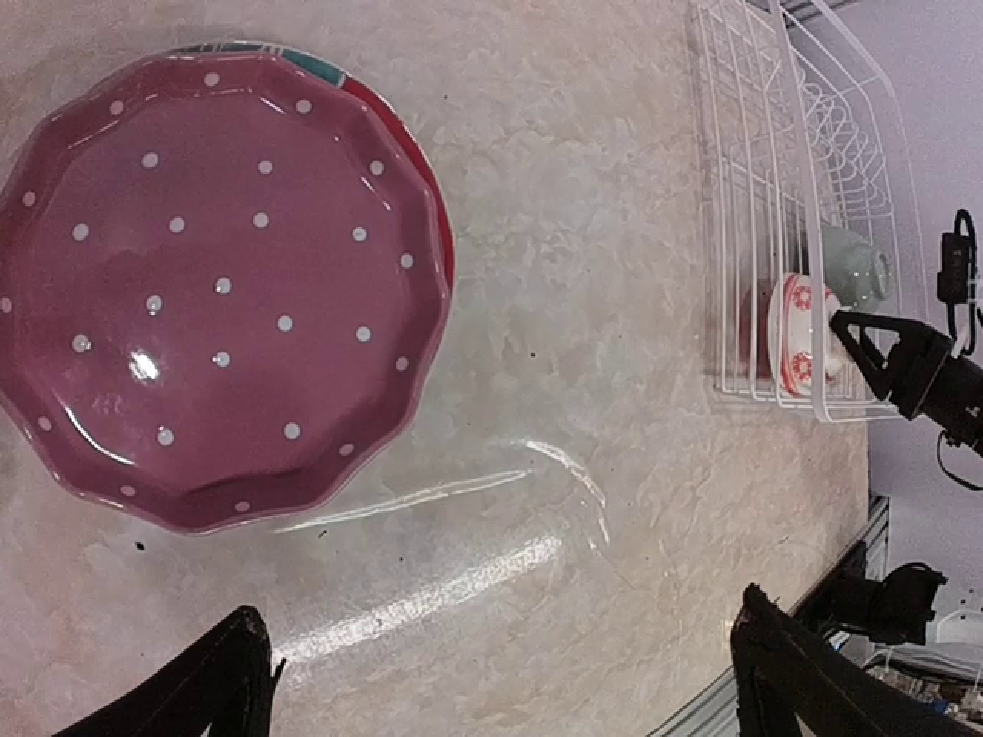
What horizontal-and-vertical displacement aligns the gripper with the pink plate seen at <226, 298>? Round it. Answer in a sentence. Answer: The in-plane displacement between the gripper axis and the pink plate seen at <226, 298> amounts to 11 cm to the left and 3 cm up.
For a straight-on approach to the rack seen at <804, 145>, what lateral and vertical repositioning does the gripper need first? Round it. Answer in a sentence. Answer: Pointing the fingers straight at the rack seen at <804, 145> calls for a shift of 22 cm to the right and 9 cm up.
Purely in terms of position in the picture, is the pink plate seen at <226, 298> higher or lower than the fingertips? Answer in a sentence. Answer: The pink plate seen at <226, 298> is higher in the picture.
